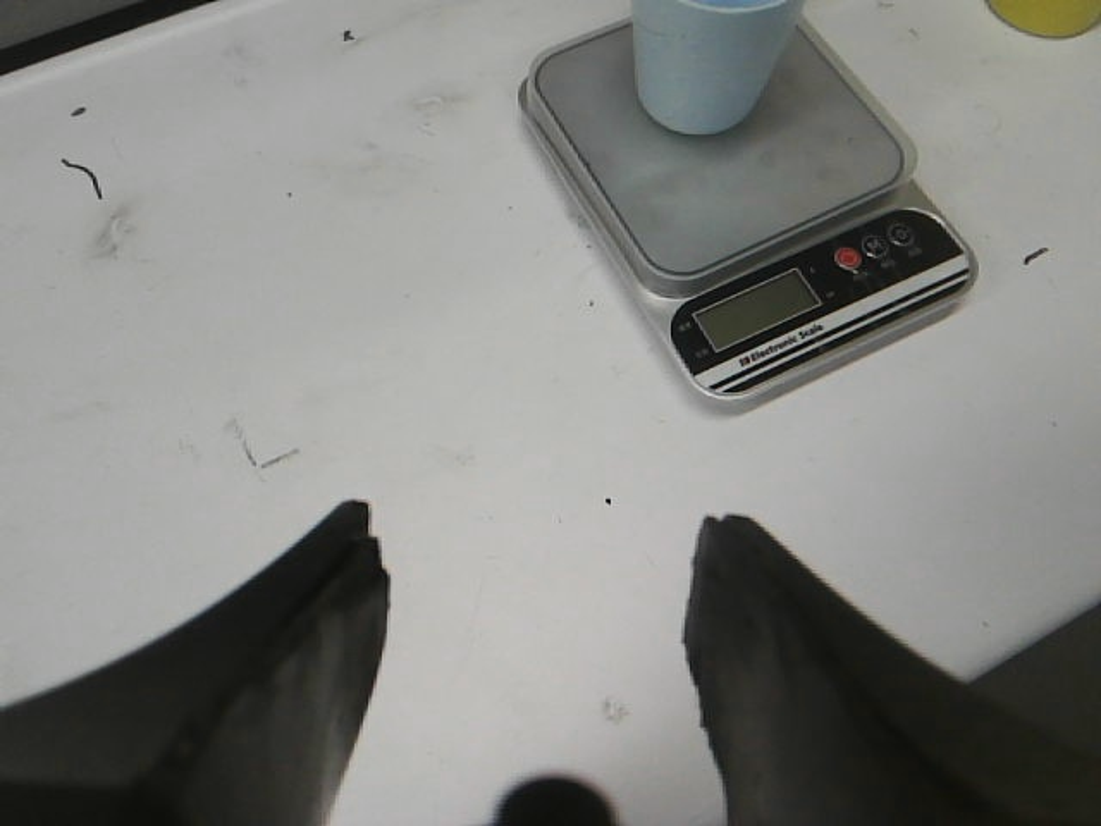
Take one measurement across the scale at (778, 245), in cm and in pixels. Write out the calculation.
Real size ≈ 14.5 cm
Edge pixels: (616, 262), (874, 103)
Size in the image = sqrt((874 - 616)^2 + (262 - 103)^2) = 303 px
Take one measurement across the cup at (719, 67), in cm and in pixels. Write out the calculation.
Real size ≈ 5.9 cm
Edge pixels: (635, 67), (775, 67)
Size in the image = 775 - 635 = 140 px
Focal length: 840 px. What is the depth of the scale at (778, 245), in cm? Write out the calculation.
Distance from the camera = focal length * real size / size in the image = 840 * 14.5 / 303 = 40.2 cm
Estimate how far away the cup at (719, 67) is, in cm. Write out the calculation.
Distance from the camera = focal length * real size / size in the image = 840 * 5.9 / 140 = 35.4 cm
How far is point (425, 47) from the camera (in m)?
0.470
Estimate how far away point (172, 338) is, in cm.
39.3
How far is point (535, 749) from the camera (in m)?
0.317
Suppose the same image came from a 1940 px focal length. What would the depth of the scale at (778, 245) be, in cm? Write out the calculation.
Distance from the camera = focal length * real size / size in the image = 1940 * 14.5 / 303 = 92.8 cm
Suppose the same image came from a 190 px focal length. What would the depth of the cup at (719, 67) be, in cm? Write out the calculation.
Distance from the camera = focal length * real size / size in the image = 190 * 5.9 / 140 = 8.0 cm
